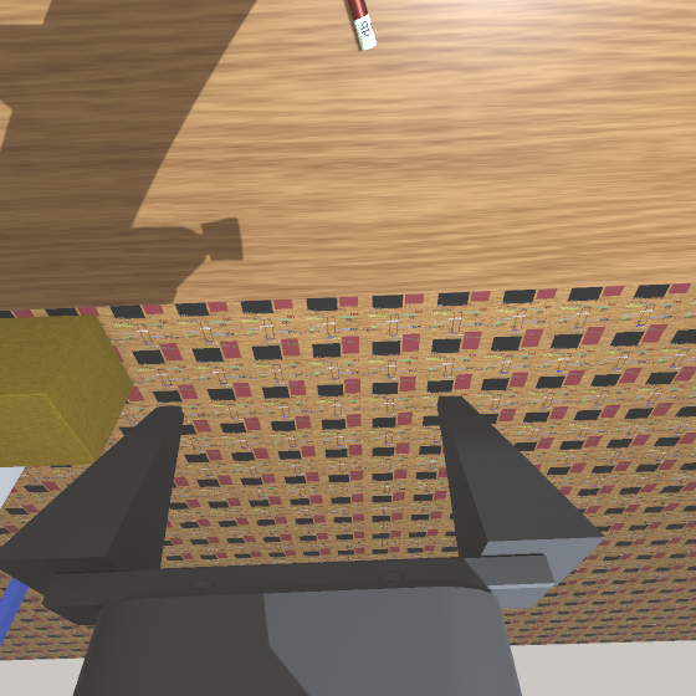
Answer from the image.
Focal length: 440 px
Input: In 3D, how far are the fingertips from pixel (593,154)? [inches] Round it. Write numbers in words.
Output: Fourteen inches
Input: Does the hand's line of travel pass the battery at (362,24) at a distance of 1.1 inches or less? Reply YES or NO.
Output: NO
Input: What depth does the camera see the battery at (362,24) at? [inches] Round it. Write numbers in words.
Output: Eleven inches
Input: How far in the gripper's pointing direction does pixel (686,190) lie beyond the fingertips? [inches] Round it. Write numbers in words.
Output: Eleven inches
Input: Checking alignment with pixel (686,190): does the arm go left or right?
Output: Right
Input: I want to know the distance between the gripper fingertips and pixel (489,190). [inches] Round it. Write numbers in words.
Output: Thirteen inches
